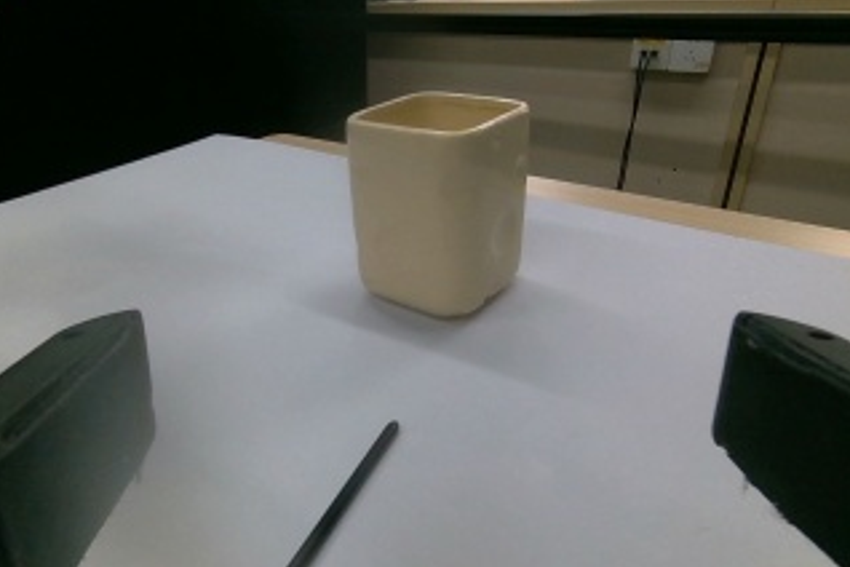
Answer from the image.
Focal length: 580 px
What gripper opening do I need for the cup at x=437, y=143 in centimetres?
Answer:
9.5 centimeters.
